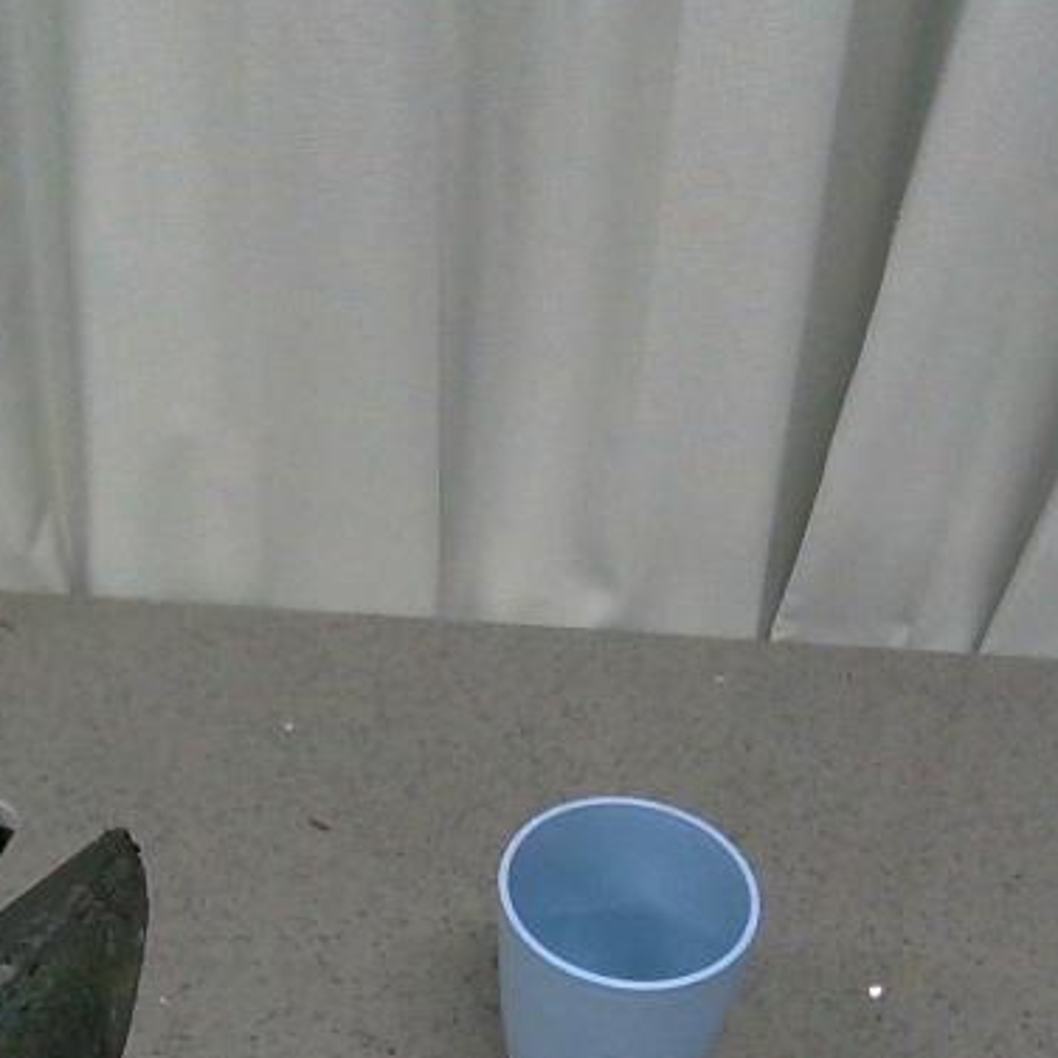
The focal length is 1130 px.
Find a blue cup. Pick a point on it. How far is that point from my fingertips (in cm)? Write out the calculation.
Where the fingertips would meet: pixel (595, 904), depth: about 10.2 cm
Blue cup: pixel (631, 901), depth: about 39.2 cm
Forward = object depth - fingertip depth = 39.2 - 10.2 = 29.0 cm
Right of the fingertips: about 3.8 cm
Down from the fingertips: about 6.0 cm
Straight-line distance = sqrt(forward^2 + right^2 + down^2) = sqrt(29.0^2 + 3.8^2 + 6.0^2) = 29.9 cm
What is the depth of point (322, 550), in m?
0.633
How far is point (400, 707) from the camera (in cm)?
58.6
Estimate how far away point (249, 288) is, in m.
0.553
